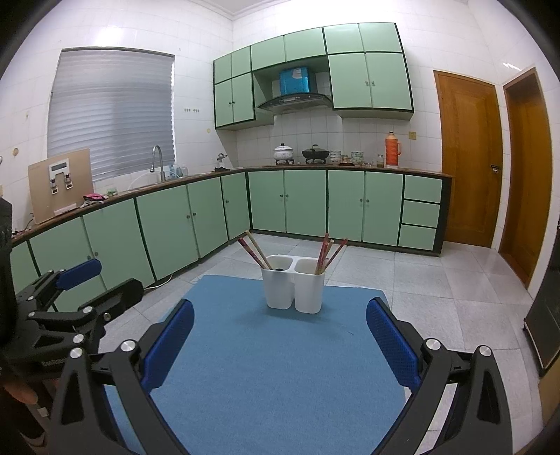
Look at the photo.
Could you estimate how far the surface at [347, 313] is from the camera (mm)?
486mm
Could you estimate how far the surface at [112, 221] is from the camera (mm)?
1106mm
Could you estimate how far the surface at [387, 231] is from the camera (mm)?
1842mm
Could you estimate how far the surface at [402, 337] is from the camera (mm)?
79mm
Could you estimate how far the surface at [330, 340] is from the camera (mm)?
413mm
